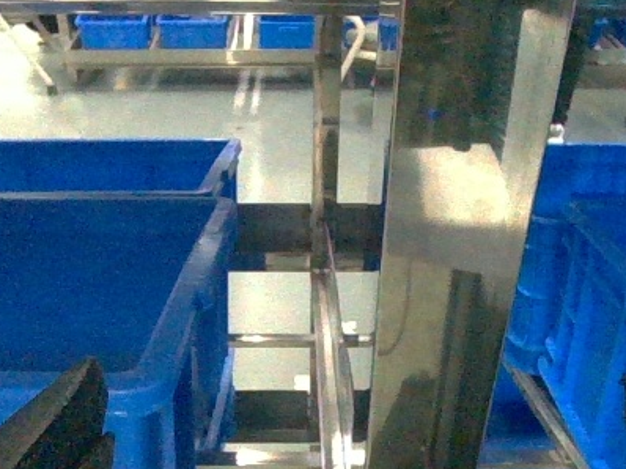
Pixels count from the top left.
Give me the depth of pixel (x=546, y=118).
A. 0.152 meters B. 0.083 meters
A
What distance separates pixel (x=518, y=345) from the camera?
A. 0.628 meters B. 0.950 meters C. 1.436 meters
A
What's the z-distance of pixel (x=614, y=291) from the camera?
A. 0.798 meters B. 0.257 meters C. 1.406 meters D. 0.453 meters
D
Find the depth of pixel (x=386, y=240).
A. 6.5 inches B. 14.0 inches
A
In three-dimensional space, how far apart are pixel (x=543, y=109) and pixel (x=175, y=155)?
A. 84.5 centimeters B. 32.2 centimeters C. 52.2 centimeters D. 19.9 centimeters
A
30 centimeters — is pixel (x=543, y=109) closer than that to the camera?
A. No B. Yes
B
